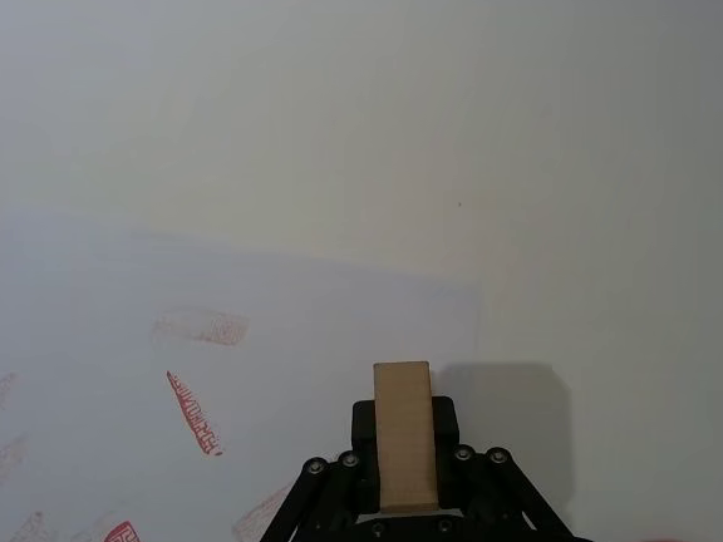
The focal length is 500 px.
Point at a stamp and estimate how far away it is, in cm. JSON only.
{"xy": [208, 443], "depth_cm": 17.9}
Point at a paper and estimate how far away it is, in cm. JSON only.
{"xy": [172, 374], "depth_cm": 18.5}
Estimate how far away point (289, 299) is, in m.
0.192
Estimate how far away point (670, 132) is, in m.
0.206
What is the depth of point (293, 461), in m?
0.177
